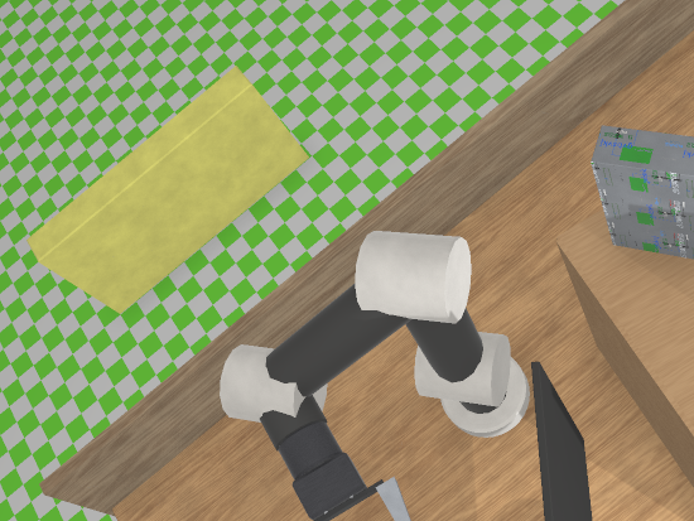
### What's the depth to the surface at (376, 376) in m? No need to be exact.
The surface at (376, 376) is at a depth of 1.4 metres.

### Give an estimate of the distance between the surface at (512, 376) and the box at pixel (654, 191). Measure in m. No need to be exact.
The segment joining the surface at (512, 376) and the box at pixel (654, 191) has a length of 0.5 metres.

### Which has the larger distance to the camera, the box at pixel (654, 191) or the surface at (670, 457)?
Ranking the box at pixel (654, 191) and the surface at (670, 457) by depth, the farther comes out as the surface at (670, 457).

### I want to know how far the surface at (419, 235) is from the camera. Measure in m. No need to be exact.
The surface at (419, 235) lies at roughly 1.0 metres from the camera.

